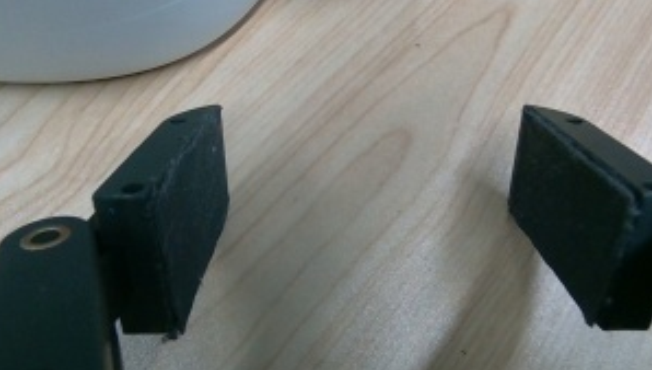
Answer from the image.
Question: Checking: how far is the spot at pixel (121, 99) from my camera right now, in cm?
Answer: 11.7 centimetres

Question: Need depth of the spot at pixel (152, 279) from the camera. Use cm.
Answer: 7.2 centimetres

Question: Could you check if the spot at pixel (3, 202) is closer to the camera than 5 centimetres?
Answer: nope

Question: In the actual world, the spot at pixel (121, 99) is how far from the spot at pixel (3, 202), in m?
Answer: 0.034 metres

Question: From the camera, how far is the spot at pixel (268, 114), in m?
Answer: 0.115 metres

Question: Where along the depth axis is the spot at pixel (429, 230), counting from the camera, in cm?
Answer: 10.4 centimetres

